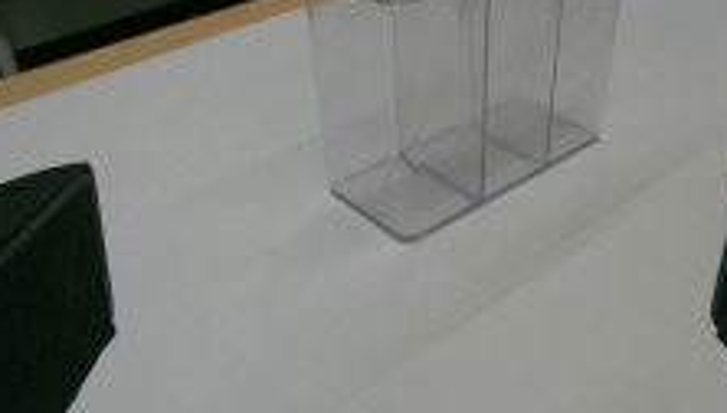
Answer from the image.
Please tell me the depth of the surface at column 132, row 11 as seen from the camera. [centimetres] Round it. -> Somewhere near 187 centimetres.
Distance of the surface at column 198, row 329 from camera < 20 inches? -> yep
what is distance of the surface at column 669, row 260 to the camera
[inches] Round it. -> The surface at column 669, row 260 sits about 11 inches away.
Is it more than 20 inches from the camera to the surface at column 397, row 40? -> nope
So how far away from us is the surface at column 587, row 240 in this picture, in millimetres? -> Close to 291 millimetres.
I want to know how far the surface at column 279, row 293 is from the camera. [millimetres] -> 282 millimetres.
